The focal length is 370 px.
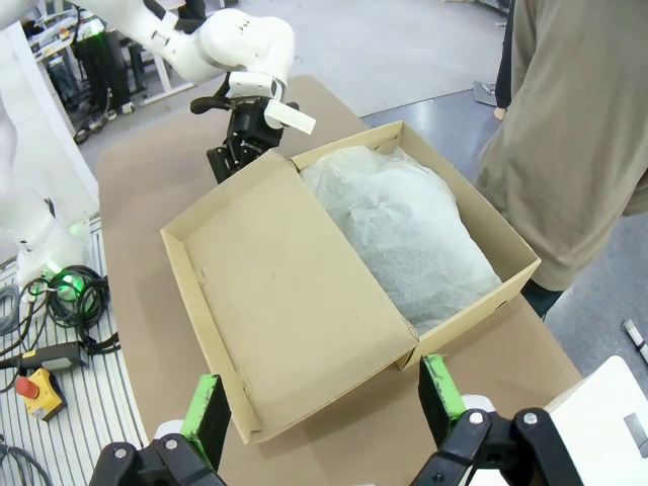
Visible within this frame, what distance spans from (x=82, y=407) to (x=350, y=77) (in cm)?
236.6

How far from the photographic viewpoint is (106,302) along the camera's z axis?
661 mm

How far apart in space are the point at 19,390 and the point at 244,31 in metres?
0.729

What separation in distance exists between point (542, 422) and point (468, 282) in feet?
1.178

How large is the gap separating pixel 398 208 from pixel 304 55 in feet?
8.447

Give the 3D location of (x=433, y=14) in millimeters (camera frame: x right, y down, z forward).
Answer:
(1082, -2251, 2844)

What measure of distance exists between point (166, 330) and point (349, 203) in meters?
0.341

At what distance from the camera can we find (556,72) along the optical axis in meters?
0.352

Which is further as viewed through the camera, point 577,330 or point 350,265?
point 577,330

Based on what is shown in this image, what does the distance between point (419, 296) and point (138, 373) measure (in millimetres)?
426

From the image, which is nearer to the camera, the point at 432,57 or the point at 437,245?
the point at 437,245

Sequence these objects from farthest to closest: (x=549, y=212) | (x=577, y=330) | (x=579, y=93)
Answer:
1. (x=577, y=330)
2. (x=549, y=212)
3. (x=579, y=93)

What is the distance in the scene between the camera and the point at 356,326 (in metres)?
0.366

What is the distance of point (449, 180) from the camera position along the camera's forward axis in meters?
0.502

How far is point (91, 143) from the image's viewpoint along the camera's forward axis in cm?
223.5

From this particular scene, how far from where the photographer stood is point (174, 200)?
0.699 metres

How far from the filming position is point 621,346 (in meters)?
1.072

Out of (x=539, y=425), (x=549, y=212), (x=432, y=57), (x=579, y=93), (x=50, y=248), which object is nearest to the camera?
(x=539, y=425)

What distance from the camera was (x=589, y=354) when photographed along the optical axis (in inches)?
43.19

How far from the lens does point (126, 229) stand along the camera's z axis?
68.1cm

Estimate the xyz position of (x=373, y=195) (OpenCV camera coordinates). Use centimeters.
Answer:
(7.2, -7.7, 47.9)

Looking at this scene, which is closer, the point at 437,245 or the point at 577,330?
the point at 437,245

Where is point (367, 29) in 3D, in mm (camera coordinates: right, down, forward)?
(411, -1908, 2726)
